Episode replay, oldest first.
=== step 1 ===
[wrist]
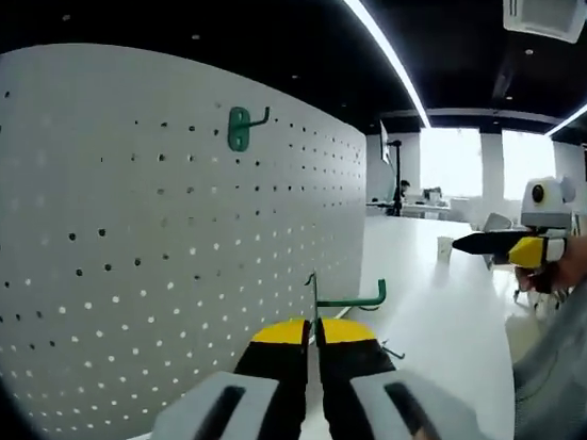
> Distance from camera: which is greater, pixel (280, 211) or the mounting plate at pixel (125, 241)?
Pixel (280, 211)
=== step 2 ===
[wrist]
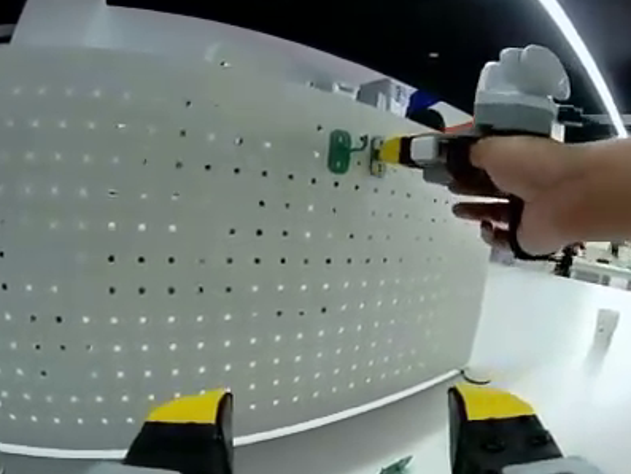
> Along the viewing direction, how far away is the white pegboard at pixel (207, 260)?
Approx. 10.8 inches
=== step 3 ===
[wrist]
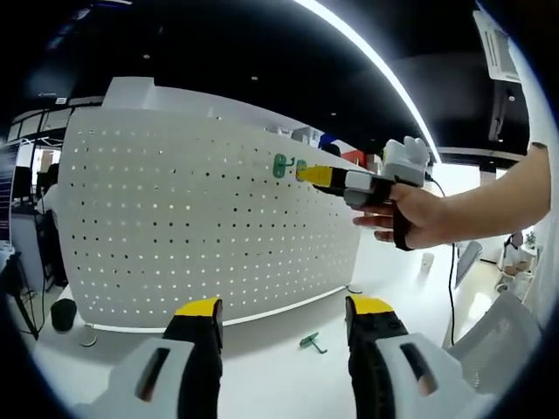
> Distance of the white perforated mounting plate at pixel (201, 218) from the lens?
Approx. 10.4 inches
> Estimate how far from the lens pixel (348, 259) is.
Approx. 20.3 inches
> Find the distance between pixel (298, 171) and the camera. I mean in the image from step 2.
Approx. 12.1 inches
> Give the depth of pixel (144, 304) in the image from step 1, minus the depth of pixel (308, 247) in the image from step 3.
-10.3 inches
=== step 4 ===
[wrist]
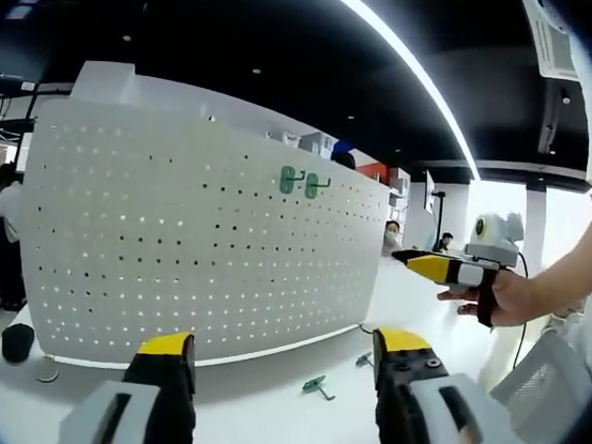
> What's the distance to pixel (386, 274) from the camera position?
Approx. 50.5 inches
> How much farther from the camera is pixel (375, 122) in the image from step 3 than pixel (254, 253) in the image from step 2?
108.3 inches
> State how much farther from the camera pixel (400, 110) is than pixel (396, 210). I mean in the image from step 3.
Approx. 88.3 inches
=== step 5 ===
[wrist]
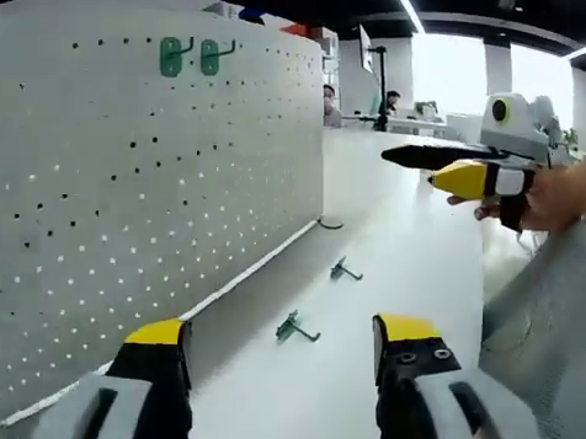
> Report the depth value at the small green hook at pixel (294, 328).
Approx. 12.0 inches
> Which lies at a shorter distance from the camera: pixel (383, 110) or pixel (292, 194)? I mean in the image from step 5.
Pixel (292, 194)
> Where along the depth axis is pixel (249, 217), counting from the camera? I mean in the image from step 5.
Approx. 14.7 inches
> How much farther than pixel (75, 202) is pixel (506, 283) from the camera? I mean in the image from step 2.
Approx. 43.7 inches
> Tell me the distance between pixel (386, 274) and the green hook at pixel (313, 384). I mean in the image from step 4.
Approx. 44.5 inches
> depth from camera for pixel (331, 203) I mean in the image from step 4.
Approx. 16.6 inches
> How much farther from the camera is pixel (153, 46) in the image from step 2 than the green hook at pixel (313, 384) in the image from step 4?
74.3 inches
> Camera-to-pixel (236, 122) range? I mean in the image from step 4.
Approx. 105.6 inches
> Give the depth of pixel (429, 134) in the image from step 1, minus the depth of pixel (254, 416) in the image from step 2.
165.5 inches
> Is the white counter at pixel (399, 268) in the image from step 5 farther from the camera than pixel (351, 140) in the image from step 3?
No
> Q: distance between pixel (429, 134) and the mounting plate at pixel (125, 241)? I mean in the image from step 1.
Approx. 235.1 inches
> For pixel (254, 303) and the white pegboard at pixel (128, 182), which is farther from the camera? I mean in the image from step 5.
Pixel (254, 303)
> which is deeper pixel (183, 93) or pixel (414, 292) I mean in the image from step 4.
Pixel (183, 93)
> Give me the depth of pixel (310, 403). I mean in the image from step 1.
Approx. 8.4 inches
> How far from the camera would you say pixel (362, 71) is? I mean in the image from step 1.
Approx. 108.8 inches
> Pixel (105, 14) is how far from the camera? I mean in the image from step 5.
Approx. 5.0 inches
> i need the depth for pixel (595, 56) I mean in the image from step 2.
Approx. 82.6 inches
